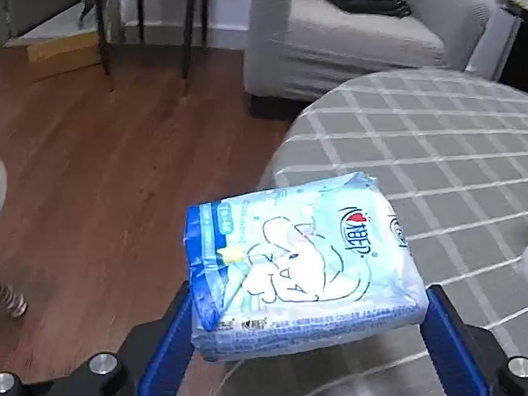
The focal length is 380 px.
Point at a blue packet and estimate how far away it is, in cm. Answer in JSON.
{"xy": [312, 265], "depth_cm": 11.4}
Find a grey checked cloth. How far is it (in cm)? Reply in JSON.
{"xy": [480, 167], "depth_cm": 27.3}
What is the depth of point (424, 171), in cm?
25.5
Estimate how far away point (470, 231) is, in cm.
21.8
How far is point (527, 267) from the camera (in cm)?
20.1
